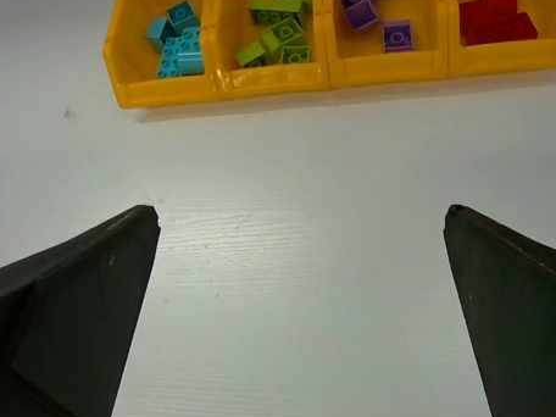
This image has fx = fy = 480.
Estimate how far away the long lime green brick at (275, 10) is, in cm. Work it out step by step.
Actual span ≈ 6.8 cm
Edge pixels: (249, 10), (304, 10)
Span in the image = 304 - 249 = 55 px
Distance = focal length × actual span / span in the image = 480 × 6.8 / 55 = 59.3 cm
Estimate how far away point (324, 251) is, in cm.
45.5
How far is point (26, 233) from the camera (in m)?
0.522
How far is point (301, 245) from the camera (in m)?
0.462
